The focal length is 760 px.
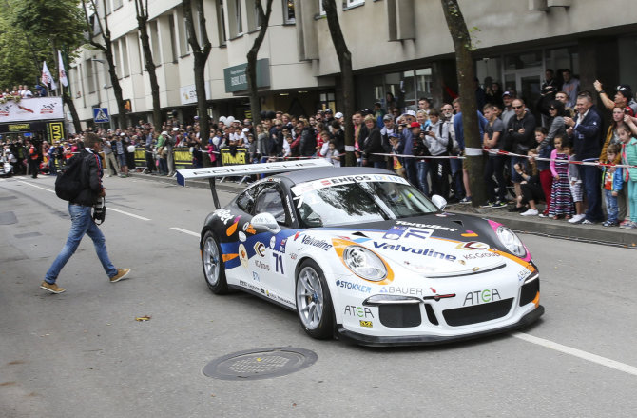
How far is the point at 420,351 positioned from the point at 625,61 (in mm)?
13535

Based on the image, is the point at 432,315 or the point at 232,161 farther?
the point at 232,161

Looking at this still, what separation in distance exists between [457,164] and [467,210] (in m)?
1.20

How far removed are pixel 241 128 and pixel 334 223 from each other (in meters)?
19.0

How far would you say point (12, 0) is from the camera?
4578 centimetres

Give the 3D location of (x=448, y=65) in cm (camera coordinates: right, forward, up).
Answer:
(380, 2219, 420)

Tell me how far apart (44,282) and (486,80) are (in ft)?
48.5

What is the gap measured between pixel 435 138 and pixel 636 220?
5.03m

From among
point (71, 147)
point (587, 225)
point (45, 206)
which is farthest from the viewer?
point (71, 147)

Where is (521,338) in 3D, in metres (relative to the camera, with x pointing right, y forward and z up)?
(1.65, 6.16, -1.05)

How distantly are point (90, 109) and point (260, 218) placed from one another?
63301mm

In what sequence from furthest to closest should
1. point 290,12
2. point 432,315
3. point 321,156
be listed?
point 290,12
point 321,156
point 432,315

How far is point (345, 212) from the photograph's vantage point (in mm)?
7227

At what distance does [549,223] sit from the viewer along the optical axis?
11812mm

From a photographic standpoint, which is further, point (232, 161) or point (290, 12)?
point (290, 12)

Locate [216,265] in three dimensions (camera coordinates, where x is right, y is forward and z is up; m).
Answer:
(-1.17, 8.71, -0.64)

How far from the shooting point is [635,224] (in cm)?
1075

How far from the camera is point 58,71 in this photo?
45156 millimetres

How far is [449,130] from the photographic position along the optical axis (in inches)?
590

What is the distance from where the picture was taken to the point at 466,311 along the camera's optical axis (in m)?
5.91

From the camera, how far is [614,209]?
11.1 metres

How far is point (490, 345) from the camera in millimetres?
6020

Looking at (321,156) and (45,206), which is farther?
(45,206)
